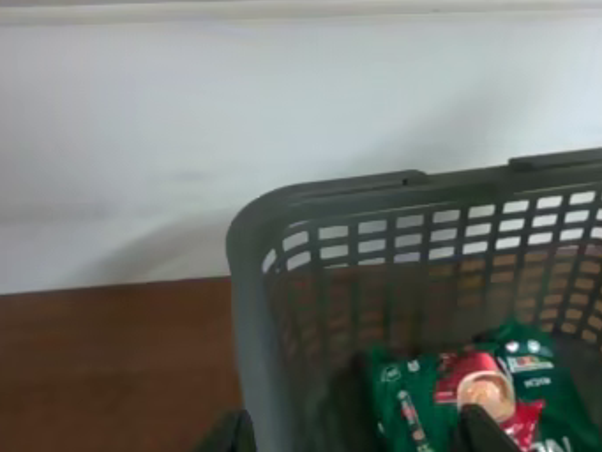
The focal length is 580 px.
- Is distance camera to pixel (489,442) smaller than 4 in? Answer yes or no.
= Yes.
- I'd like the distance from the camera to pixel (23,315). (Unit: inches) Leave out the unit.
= 30.9
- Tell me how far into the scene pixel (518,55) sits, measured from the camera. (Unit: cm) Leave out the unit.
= 63.7
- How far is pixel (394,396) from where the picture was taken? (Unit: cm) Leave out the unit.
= 53.2
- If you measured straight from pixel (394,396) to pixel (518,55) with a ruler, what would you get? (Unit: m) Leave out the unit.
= 0.406
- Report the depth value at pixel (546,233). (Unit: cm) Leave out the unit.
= 56.2
